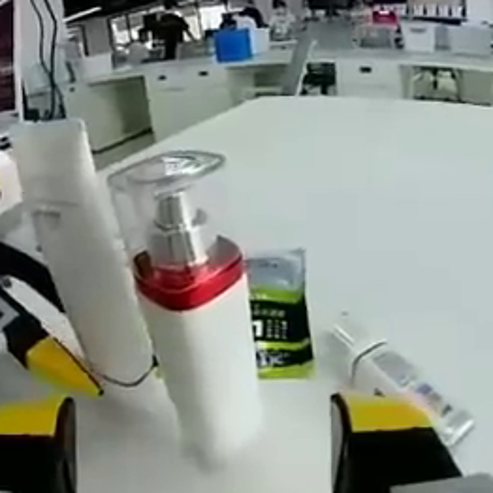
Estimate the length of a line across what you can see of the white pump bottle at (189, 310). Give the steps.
Real size ≈ 4.3 cm
Edges: (144, 317), (248, 302)
Apparent size = √((248 - 144)² + (317 - 302)²) = 105 px
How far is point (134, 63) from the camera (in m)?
3.852
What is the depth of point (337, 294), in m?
0.313
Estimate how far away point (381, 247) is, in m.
0.362
